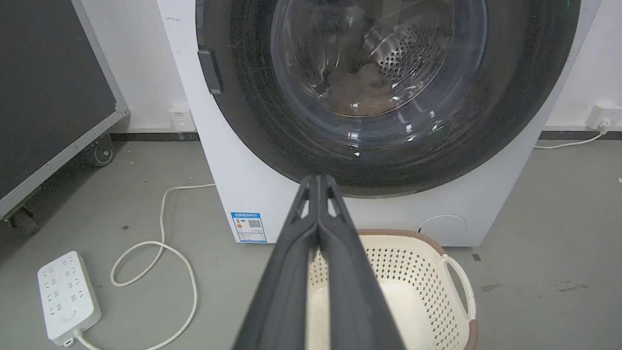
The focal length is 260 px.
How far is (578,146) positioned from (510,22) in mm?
1050

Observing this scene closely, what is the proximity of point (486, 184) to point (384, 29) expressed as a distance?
1.173 feet

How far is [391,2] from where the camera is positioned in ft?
1.162

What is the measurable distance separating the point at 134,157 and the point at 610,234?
5.381 ft

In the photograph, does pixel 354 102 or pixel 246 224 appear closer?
pixel 354 102

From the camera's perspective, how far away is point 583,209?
2.357ft

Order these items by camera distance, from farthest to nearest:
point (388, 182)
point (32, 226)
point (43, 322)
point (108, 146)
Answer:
point (108, 146) > point (32, 226) > point (43, 322) > point (388, 182)

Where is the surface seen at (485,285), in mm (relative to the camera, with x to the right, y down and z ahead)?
(402, 255, 582)

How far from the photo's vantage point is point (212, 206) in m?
0.842

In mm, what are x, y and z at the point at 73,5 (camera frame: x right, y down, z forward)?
(-792, -565, 834)

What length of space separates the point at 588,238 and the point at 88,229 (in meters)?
1.430

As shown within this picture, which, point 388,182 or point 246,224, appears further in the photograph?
point 246,224

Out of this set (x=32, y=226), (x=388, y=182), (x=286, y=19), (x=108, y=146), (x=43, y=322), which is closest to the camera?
(x=286, y=19)

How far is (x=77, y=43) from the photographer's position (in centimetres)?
86.6

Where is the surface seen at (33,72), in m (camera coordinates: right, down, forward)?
(-0.801, -0.294, 0.730)

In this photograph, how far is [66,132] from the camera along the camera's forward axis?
2.772ft

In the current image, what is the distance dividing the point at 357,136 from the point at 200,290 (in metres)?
0.503

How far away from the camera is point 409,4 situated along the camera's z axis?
35.1 cm

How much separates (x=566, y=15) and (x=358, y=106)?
11.60 inches

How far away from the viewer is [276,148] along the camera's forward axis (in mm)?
450

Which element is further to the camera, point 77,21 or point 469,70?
point 77,21

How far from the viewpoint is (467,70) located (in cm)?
37.6

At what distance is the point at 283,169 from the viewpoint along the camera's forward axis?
0.474 meters
